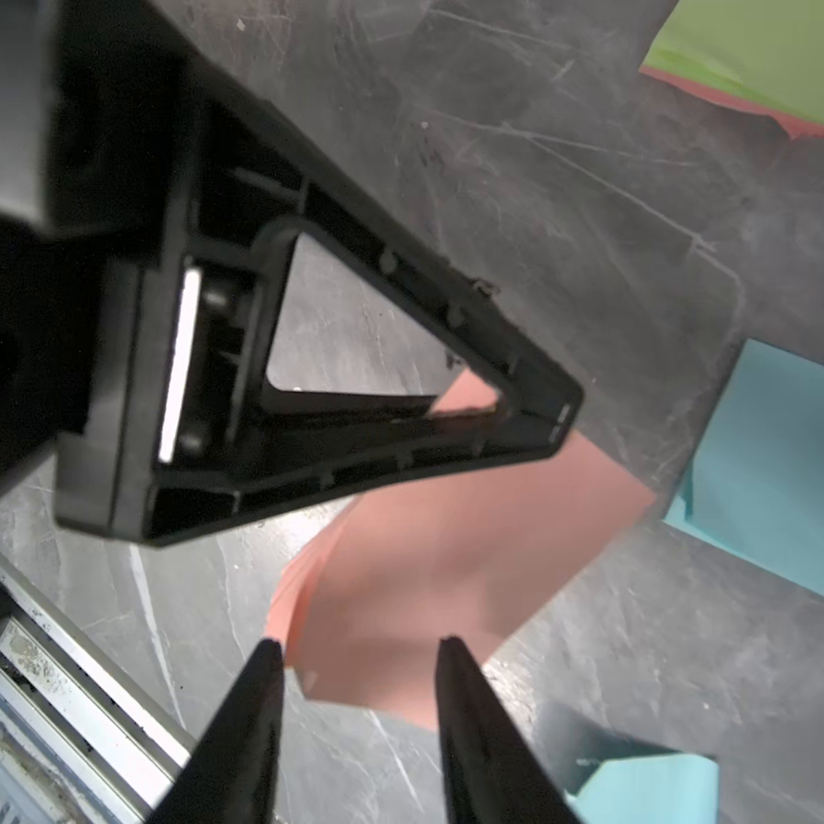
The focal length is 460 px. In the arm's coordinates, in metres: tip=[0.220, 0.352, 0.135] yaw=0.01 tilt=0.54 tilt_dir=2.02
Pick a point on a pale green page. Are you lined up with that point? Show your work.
Pale green page: at (803, 58)
Going straight down, the gripper lands at: (414, 523)
Gap right in the picture ~ 0.144 m
Gap up in the picture ~ 0.171 m
Picture right, in the arm's axes = (cos(yaw), sin(yaw)) = (cos(0.01), sin(0.01)) = (1.000, 0.010)
Picture up, in the arm's axes = (-sin(yaw), cos(yaw)) = (-0.010, 1.000)
Move = gap right * picture right + gap up * picture up = 0.144 * (1.000, 0.010) + 0.171 * (-0.010, 1.000) = (0.142, 0.172) m
Goal = tip + move = (0.220, 0.352) + (0.142, 0.172) = (0.362, 0.524) m
Distance to move = sqrt(0.142**2 + 0.172**2) = 0.223 m
Lined up (within 0.02 m)? 0.223 >= 0.02, so no
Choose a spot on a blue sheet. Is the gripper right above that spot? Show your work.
Blue sheet: at (817, 476)
Going straight down, the gripper lands at: (414, 523)
Gap right in the picture ~ 0.154 m
Gap up in the picture ~ 0.025 m
Picture right, in the arm's axes = (cos(yaw), sin(yaw)) = (cos(0.01), sin(0.01)) = (1.000, 0.010)
Picture up, in the arm's axes = (-sin(yaw), cos(yaw)) = (-0.010, 1.000)
Move = gap right * picture right + gap up * picture up = 0.154 * (1.000, 0.010) + 0.025 * (-0.010, 1.000) = (0.154, 0.027) m
Goal = tip + move = (0.220, 0.352) + (0.154, 0.027) = (0.374, 0.379) m
Distance to move = sqrt(0.154**2 + 0.027**2) = 0.156 m
Lined up (within 0.02 m)? 0.156 >= 0.02, so no
